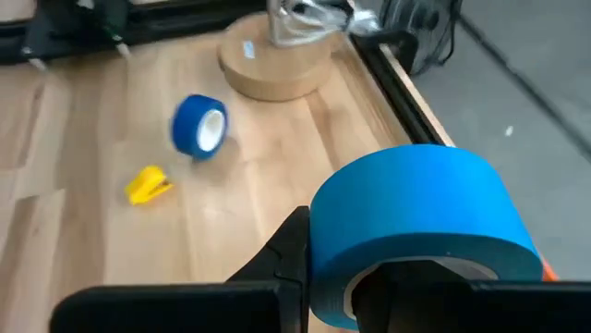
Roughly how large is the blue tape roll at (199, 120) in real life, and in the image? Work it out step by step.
Actual size: about 5.8 cm
Edge pixels: (187, 154), (212, 98)
Size in the image = sqrt((212 - 187)^2 + (154 - 98)^2) = 61 px
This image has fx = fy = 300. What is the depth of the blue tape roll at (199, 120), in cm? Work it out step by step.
Depth = focal length * actual size / size in the image = 300 * 5.8 / 61 = 28.5 cm
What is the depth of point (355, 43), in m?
0.413
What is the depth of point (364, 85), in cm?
37.9
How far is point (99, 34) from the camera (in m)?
0.391
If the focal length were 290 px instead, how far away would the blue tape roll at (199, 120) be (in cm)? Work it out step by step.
Depth = focal length * actual size / size in the image = 290 * 5.8 / 61 = 27.6 cm
